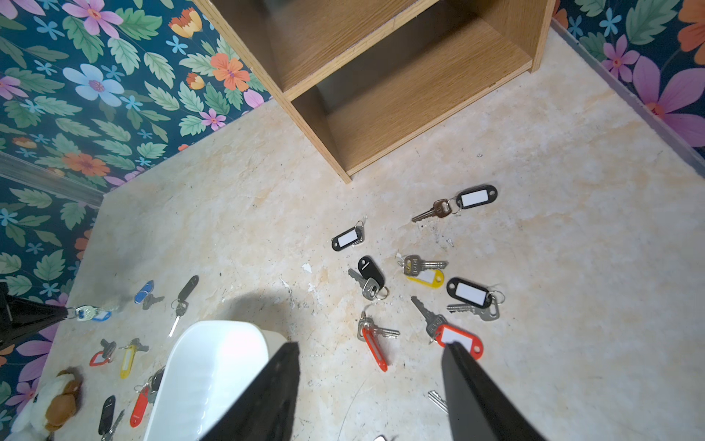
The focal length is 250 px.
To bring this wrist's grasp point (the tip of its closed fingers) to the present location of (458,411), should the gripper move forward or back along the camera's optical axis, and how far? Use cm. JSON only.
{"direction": "back", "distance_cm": 2.2}

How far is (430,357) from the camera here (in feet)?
0.88

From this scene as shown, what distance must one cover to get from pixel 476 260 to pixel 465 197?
75 millimetres

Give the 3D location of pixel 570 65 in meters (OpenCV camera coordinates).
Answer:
(0.283, -0.191, 0.337)

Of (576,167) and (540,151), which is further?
(540,151)

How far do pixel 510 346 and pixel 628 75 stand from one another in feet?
1.16

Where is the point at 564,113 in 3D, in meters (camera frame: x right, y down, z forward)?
(0.258, -0.122, 0.316)

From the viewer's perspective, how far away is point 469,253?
29.5cm

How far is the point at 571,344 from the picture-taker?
23.2 cm

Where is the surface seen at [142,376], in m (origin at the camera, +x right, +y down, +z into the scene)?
(-0.371, 0.252, 0.413)

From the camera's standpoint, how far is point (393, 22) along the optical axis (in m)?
0.23

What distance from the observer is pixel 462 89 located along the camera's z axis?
37.2 centimetres

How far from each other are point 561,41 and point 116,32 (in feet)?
2.45

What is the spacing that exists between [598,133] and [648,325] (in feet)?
0.65

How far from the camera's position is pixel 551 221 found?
27.6cm

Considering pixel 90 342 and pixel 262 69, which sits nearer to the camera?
pixel 262 69

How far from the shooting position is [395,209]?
352 millimetres

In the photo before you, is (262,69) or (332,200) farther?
(332,200)

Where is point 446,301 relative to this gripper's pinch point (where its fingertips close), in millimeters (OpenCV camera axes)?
(96, 41, 189)

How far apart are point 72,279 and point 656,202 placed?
109.5 cm

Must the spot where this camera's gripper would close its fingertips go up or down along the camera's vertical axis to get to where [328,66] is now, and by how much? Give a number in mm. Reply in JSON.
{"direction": "up", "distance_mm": 186}

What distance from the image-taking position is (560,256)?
261 mm

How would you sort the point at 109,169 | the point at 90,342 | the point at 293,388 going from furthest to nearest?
the point at 109,169 > the point at 90,342 > the point at 293,388

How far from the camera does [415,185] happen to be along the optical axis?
0.35 metres

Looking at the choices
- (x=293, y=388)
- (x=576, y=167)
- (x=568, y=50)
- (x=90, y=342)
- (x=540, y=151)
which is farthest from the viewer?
(x=90, y=342)

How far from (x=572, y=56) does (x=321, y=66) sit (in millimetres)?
352

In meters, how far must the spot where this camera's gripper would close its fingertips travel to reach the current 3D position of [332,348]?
0.24
